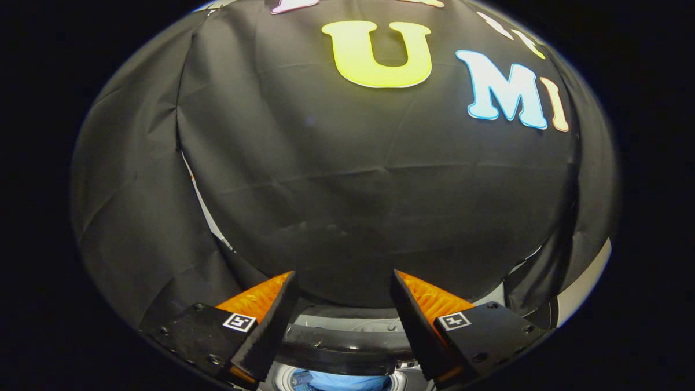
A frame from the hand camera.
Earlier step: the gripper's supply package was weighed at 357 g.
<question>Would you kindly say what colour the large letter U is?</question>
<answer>The letter U is yellow.</answer>
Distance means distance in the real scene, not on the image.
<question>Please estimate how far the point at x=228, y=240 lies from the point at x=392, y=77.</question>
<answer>It's about 0.836 meters.</answer>
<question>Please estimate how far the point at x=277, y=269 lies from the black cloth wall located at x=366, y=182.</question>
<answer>Estimated: 0.524 meters.</answer>
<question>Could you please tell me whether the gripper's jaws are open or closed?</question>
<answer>They are open.</answer>
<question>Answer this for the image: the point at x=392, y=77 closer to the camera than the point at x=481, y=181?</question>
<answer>Yes.</answer>
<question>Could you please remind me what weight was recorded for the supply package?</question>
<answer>357 g</answer>
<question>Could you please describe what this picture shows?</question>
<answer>A wide-angle view shows a gripper with two orange-sided fingers in front of wrinkled black fabric with colourful letters, including a U, an M and an I, near the top.</answer>
